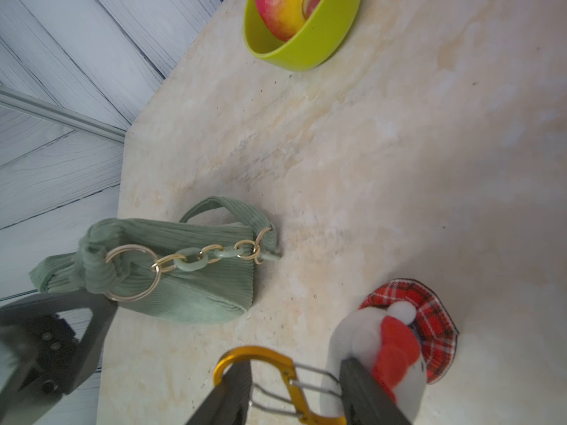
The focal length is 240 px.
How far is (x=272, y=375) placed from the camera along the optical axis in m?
0.205

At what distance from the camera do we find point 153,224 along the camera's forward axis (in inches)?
7.01

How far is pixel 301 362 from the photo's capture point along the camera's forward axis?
0.187 metres

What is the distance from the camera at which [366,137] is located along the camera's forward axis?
177 millimetres

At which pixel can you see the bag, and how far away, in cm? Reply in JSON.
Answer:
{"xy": [192, 295], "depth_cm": 18.8}

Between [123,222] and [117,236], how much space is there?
0.012 m

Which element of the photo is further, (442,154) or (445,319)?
(442,154)

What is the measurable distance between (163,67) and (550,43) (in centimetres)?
58.3

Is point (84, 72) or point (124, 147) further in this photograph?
point (124, 147)

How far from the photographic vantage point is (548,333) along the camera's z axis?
96 mm

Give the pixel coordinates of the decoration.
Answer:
(388, 342)

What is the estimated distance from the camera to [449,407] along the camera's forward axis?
116 millimetres

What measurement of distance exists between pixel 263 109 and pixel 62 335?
244mm

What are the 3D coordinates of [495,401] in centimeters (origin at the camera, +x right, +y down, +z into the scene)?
(10.4, 8.6, 10.4)

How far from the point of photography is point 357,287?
6.42 inches

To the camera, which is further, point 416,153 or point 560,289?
point 416,153

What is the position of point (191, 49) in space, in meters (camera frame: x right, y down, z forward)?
(-0.161, -0.269, 0.453)

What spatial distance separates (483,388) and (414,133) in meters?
0.138

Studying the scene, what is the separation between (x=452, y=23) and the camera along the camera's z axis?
0.147m
